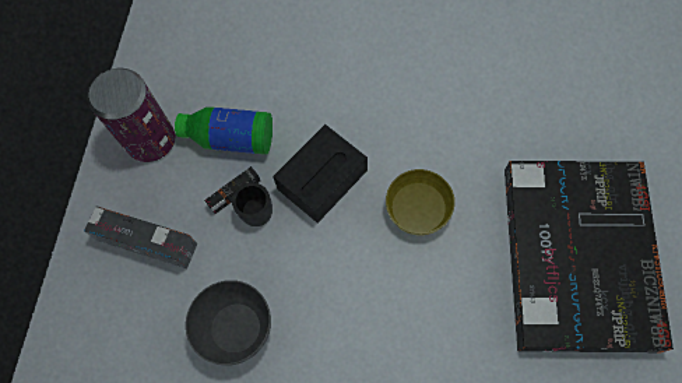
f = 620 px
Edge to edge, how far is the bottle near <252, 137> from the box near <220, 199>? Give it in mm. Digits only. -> 18
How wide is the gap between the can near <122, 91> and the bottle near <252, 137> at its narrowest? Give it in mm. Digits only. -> 9
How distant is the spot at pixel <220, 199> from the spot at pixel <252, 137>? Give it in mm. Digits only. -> 85
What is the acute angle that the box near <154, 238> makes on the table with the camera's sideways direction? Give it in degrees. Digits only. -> 18
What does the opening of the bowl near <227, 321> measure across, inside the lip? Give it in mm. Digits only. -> 90
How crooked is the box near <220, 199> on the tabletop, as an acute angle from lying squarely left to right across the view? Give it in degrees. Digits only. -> 39
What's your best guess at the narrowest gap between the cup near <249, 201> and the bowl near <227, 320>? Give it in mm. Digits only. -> 77
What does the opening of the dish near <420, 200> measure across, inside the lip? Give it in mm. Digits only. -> 80
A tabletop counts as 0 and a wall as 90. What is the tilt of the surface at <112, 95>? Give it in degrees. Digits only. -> 0
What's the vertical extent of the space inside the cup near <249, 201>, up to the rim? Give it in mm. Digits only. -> 36
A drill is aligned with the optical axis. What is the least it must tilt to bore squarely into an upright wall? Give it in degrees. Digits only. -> 68
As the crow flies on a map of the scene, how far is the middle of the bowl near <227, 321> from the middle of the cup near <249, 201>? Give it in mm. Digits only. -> 146
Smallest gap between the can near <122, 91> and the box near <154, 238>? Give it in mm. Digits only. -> 79
